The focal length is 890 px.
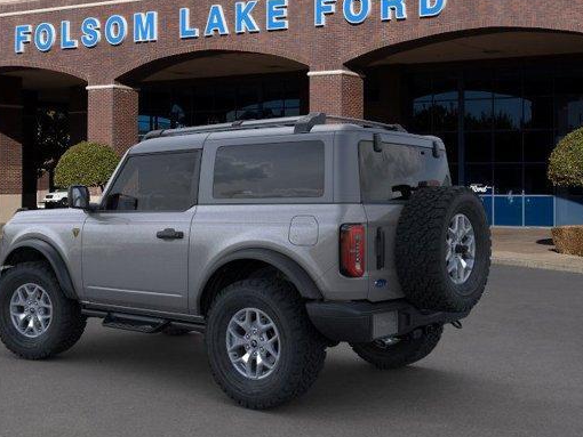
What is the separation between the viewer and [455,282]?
6.66 m

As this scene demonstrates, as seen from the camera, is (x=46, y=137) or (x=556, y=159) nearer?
(x=556, y=159)

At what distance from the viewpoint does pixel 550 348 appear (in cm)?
917

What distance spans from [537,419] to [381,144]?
7.56 feet

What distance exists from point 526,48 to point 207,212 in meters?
26.6

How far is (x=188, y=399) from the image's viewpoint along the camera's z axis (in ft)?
22.4

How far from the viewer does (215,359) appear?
6.70 meters

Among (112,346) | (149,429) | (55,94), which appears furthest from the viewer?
(55,94)

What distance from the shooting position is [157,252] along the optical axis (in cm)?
736

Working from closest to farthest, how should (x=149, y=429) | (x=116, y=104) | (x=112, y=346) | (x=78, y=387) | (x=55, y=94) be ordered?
(x=149, y=429) → (x=78, y=387) → (x=112, y=346) → (x=116, y=104) → (x=55, y=94)

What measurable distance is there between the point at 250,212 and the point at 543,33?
2332 cm

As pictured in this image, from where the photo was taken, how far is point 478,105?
35.2m

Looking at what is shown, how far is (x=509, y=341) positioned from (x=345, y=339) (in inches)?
150

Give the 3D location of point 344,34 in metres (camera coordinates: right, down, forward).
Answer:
(1.64, -5.69, 27.37)

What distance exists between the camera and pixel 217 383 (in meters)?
6.90

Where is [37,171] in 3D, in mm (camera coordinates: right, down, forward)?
(-13797, -2541, 47564)

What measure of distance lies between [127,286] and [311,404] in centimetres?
197

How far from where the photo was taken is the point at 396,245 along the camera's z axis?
6482mm

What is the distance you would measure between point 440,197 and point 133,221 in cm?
271

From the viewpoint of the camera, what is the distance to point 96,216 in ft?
25.9

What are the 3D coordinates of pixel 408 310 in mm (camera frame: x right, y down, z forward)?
(864, 683, 6578)

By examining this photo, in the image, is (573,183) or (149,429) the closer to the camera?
(149,429)

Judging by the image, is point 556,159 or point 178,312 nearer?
point 178,312
